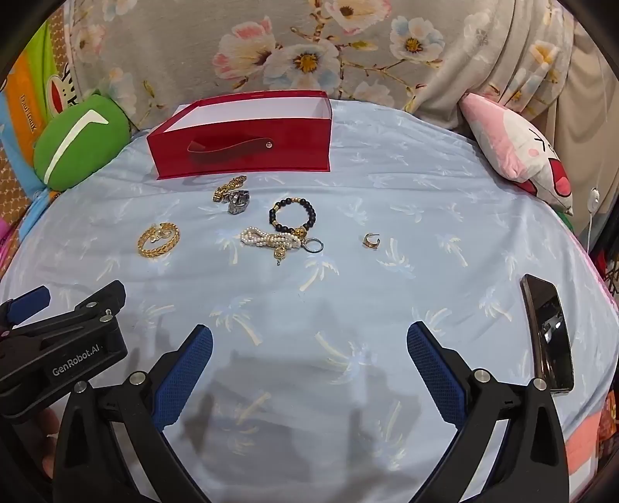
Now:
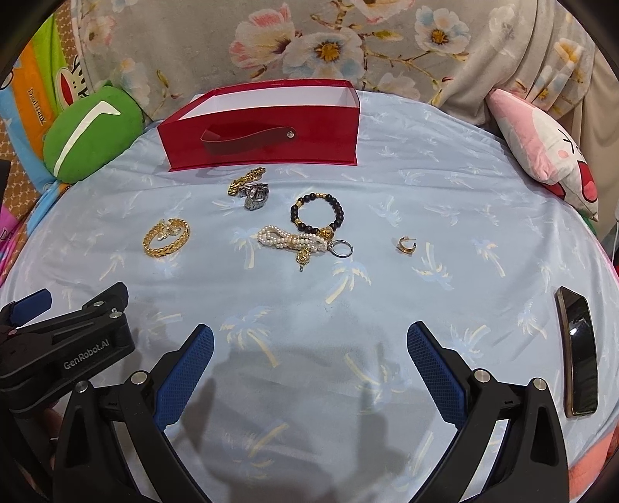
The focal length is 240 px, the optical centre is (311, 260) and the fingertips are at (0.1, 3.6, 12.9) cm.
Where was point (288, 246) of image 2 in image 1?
[267, 244]
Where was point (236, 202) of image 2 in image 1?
[220, 207]
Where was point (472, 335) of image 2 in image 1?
[433, 316]
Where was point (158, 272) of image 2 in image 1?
[152, 270]
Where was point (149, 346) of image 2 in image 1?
[147, 335]
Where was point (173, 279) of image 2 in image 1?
[166, 275]
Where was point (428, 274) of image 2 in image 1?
[391, 265]
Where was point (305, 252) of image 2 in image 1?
[281, 249]
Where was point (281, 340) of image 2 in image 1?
[261, 323]
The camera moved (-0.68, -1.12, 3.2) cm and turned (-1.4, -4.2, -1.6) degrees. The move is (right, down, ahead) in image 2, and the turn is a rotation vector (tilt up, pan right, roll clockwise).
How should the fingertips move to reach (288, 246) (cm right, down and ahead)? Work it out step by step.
Same point in image 1: (267, 244)
Lens distortion: small
Without the rotation = (267, 244) rotated by (1.4, 4.2, 1.6) degrees = (285, 237)
Shift in y = 237 - 246 = -9 px, too small to triangulate
Depth ≈ 22.4 cm
Right of the camera = (x - centre x) × depth / focal length = (288 - 311) × 22.4 / 240 = -2.1 cm
Down from the camera = (y - centre y) × depth / focal length = (246 - 260) × 22.4 / 240 = -1.3 cm
Offset = (right, down, depth) - fingertips = (-2.1, -1.3, 22.4) - (0.1, 3.6, 12.9) = (-2.2, -4.9, 9.5) cm
If I closed now, would that point be between the fingertips? no
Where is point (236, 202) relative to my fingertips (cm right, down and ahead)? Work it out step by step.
Same point in image 1: (220, 207)
Lens distortion: small
Without the rotation = (220, 207) rotated by (1.4, 4.2, 1.6) degrees = (241, 200)
Shift in x = 241 - 236 = 5 px, too small to triangulate
Depth ≈ 27.8 cm
Right of the camera ≈ -9.1 cm
Down from the camera ≈ -7.1 cm
Offset = (right, down, depth) - fingertips = (-9.1, -7.1, 27.8) - (0.1, 3.6, 12.9) = (-9.2, -10.7, 14.9) cm
If I closed now, would that point be between the fingertips? no
